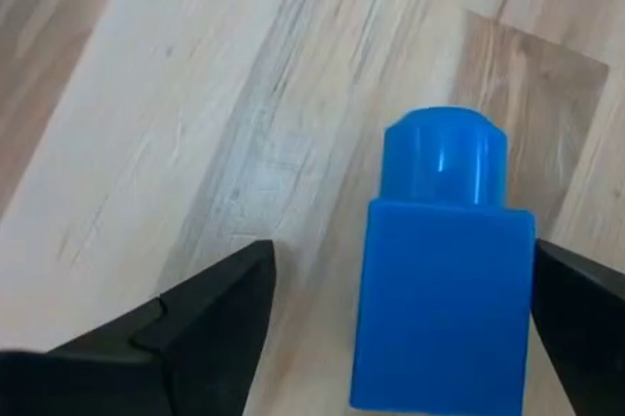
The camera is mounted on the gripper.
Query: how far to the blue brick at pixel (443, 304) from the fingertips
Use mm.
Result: Roughly 28 mm
